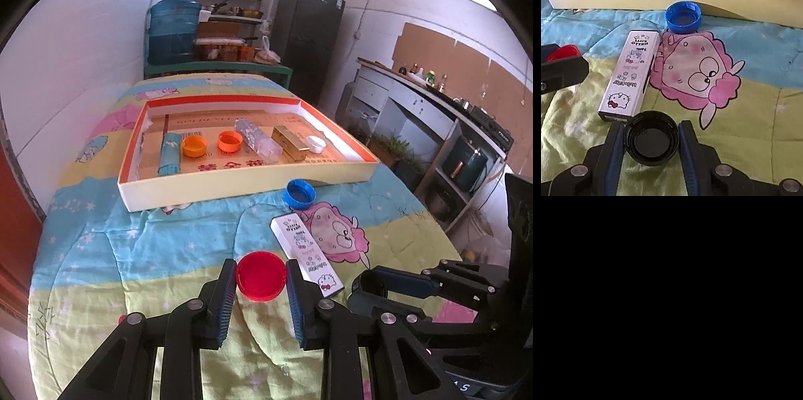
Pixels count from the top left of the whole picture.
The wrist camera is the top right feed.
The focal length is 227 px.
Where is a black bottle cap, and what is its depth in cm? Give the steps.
Pixel: (652, 138)
Endpoints: (652, 110), (652, 166)
Size in pixels = 166 − 110 = 56 px
Actual size ≈ 3.0 cm
Depth = focal length × actual size / size in pixels = 227 × 3.0 / 56 = 12.2 cm
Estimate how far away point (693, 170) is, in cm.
8.2
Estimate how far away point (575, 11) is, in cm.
24.0
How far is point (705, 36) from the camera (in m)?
0.18
